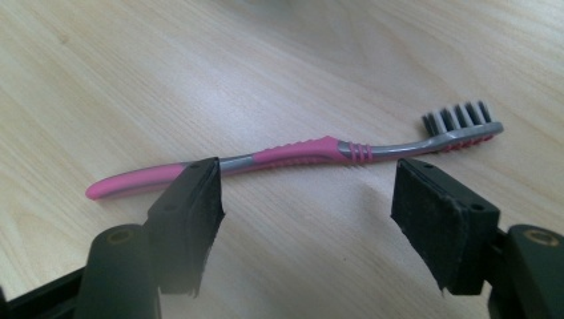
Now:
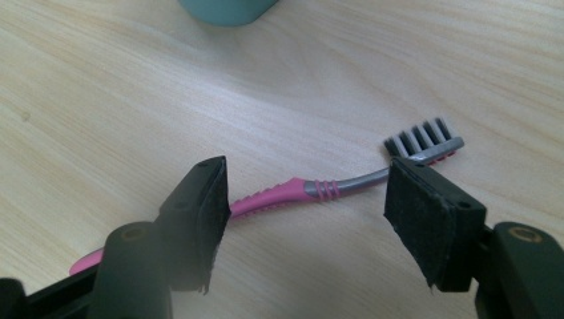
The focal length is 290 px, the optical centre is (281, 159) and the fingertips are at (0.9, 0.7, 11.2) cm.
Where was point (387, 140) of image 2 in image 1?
[426, 115]
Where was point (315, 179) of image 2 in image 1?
[349, 141]
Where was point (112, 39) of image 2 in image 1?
out of view
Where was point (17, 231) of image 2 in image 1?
[37, 148]
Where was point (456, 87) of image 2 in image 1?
[501, 77]
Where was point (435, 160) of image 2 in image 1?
[472, 140]
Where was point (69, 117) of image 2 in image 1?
[107, 47]
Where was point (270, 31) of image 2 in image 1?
out of view
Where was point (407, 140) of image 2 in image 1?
[448, 116]
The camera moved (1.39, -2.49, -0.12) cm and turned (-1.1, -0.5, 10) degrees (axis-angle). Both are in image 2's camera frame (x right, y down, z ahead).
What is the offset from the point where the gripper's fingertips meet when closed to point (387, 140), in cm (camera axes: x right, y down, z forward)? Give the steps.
In image 1: (426, 115)
Lens distortion: small
With the camera's turn undone = (426, 115) rotated by (1.1, 0.5, -10) degrees = (419, 84)
Parallax in y = 84 - 140 = -56 px
Pixels from centre = 84 - 159 = -75 px
Depth = (focal length * move down - pixels from centre * move ahead) / parallax = (290 * (-2.49) - (-75) * (-0.12)) / (-56) = (-722.1 - 9) / (-56) = -731.1 / (-56) = 13.1 cm
Right of the camera = (x - centre x) * depth / focal length = (387 - 281) * 13.1 / 290 = 4.8 cm
Down from the camera = (y - centre y) * depth / focal length = (140 - 159) * 13.1 / 290 = -0.9 cm
From the fingertips = (right, down, depth) - fingertips = (4.8, -0.9, 13.1) - (0.9, 0.7, 11.2) = (3.9, -1.6, 1.9) cm
Between the fingers? no
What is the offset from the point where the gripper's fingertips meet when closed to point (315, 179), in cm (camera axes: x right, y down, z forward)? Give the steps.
In image 1: (349, 141)
Lens distortion: small
With the camera's turn undone = (349, 141) rotated by (1.1, 0.5, -10) degrees = (347, 124)
Parallax in y = 124 - 179 = -55 px
Pixels from centre = 124 - 159 = -35 px
Depth = (focal length * move down - pixels from centre * move ahead) / parallax = (290 * (-2.49) - (-35) * (-0.12)) / (-55) = (-722.1 - 4.2) / (-55) = -726.3 / (-55) = 13.2 cm
Right of the camera = (x - centre x) * depth / focal length = (315 - 281) * 13.2 / 290 = 1.5 cm
Down from the camera = (y - centre y) * depth / focal length = (179 - 159) * 13.2 / 290 = 0.9 cm
From the fingertips = (right, down, depth) - fingertips = (1.5, 0.9, 13.2) - (0.9, 0.7, 11.2) = (0.6, 0.2, 2.0) cm
Between the fingers? no
